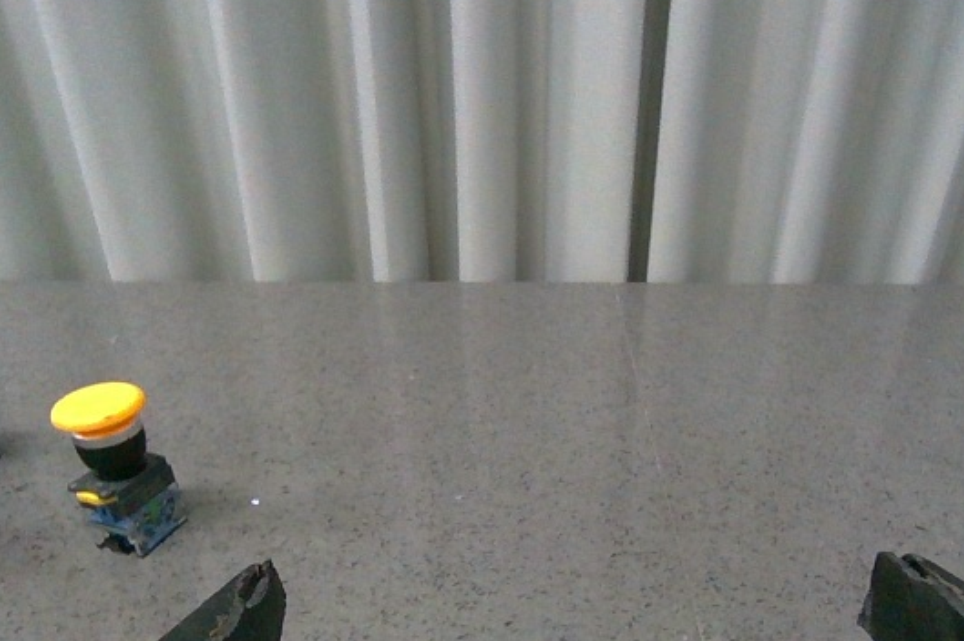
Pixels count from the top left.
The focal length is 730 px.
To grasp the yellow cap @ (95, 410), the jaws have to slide left.
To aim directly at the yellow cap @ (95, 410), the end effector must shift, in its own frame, down.
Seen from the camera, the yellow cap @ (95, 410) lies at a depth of 12.4 in.
